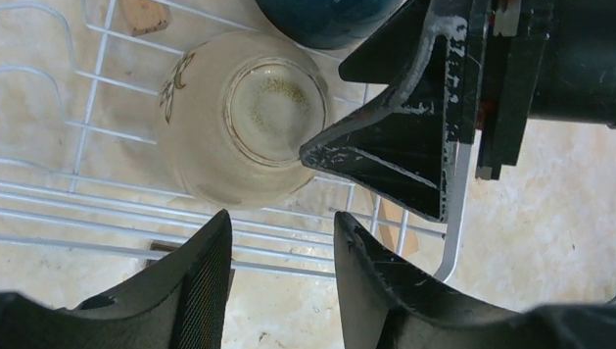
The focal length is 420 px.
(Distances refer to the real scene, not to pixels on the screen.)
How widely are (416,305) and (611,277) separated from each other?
0.55 m

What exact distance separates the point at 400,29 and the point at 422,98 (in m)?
0.10

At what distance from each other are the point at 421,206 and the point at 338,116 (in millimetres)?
166

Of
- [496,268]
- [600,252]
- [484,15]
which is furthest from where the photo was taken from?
[600,252]

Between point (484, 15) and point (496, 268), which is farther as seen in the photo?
point (496, 268)

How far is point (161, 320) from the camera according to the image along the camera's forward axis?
60 mm

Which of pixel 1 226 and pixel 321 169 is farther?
pixel 1 226

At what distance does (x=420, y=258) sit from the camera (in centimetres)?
38.7

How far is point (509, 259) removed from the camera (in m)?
0.43

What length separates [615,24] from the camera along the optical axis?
0.15 m

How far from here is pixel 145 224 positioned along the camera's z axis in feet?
0.94

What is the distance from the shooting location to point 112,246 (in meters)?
0.28

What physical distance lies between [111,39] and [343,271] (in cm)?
23.9

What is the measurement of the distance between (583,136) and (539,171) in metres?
0.08

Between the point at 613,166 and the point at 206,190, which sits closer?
the point at 206,190

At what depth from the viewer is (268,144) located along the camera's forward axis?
0.23m

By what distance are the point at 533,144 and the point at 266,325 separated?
0.33m

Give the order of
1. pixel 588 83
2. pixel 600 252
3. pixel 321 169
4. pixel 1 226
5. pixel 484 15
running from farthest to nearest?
pixel 600 252, pixel 1 226, pixel 321 169, pixel 588 83, pixel 484 15

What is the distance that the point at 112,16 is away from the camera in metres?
0.27

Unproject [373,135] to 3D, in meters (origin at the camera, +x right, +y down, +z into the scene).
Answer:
(0.028, -0.017, 0.188)

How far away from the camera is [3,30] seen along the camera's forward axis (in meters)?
0.25

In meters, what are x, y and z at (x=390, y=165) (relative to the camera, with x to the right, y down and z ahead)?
(0.037, -0.004, 0.195)

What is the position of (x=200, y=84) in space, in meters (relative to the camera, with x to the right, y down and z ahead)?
(-0.059, -0.048, 0.225)
